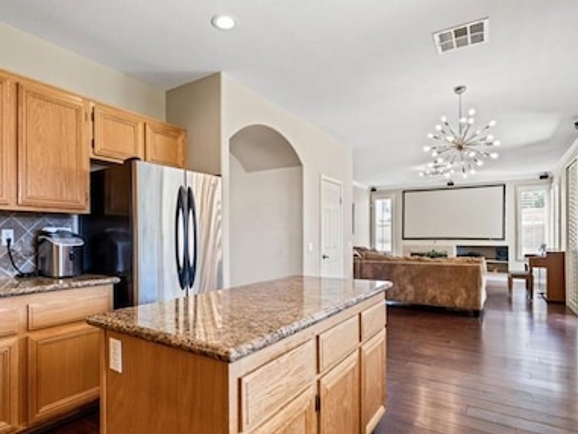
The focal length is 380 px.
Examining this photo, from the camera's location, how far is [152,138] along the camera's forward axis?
3.21 metres

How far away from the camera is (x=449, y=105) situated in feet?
15.3

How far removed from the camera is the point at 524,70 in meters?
3.75

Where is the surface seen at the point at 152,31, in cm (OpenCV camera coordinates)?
(-101, -134, 278)

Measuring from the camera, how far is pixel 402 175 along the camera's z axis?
9953 millimetres

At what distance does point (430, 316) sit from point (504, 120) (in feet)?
9.43

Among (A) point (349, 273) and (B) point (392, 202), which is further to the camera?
(B) point (392, 202)

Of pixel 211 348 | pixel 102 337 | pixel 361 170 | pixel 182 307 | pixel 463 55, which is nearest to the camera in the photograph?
pixel 211 348

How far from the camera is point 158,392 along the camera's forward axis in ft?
3.75

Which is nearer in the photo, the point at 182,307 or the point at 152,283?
the point at 182,307

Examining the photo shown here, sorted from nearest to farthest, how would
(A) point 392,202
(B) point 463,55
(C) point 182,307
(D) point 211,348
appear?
1. (D) point 211,348
2. (C) point 182,307
3. (B) point 463,55
4. (A) point 392,202

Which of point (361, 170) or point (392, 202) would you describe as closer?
point (361, 170)

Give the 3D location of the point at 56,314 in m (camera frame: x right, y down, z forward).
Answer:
(-1.42, 0.60, 2.17)

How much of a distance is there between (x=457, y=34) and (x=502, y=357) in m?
2.94

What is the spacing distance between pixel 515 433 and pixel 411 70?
2.94 m

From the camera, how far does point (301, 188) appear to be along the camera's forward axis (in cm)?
493

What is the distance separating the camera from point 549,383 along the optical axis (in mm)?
3131

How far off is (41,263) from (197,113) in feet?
6.22

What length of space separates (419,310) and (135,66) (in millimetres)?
5288

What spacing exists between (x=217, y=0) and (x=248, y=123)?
1472 mm

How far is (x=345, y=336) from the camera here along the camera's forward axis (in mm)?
1809

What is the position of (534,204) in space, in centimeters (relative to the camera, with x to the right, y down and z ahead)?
(623, -28, 1031)

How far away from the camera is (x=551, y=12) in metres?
2.79
